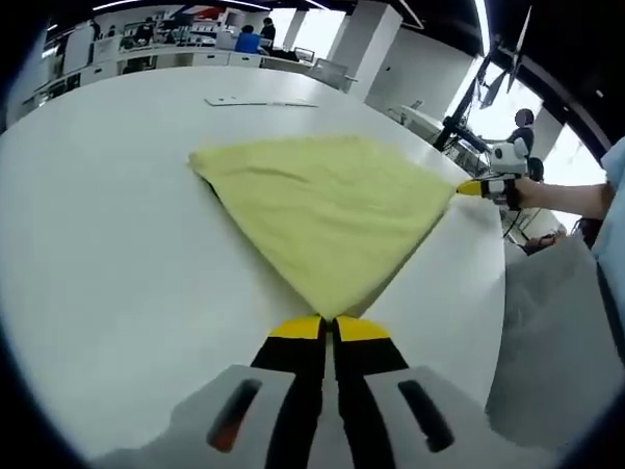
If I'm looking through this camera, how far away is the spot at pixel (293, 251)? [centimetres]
16 centimetres

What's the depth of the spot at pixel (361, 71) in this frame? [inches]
133 inches

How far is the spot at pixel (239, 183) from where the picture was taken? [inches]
7 inches

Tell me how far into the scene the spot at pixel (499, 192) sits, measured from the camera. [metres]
0.30 metres

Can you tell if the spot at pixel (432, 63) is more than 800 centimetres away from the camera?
No

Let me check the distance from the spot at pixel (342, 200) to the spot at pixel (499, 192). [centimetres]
33 centimetres

